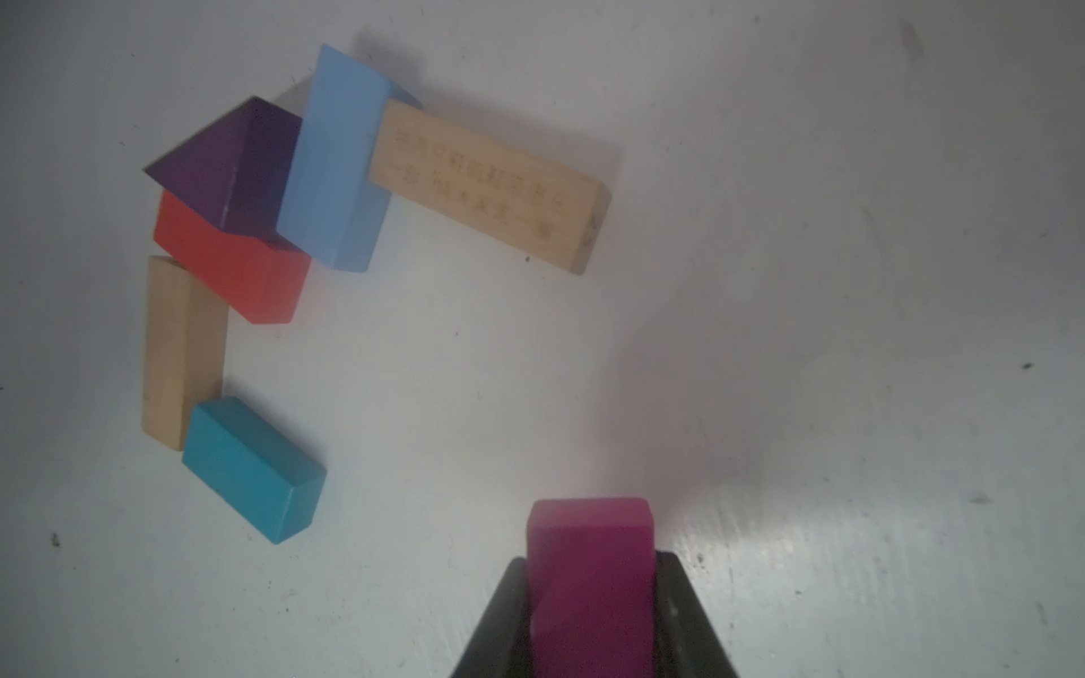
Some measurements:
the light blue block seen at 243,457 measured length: 60 mm
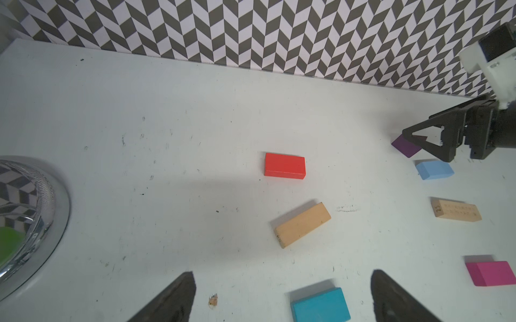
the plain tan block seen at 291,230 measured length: 76 mm
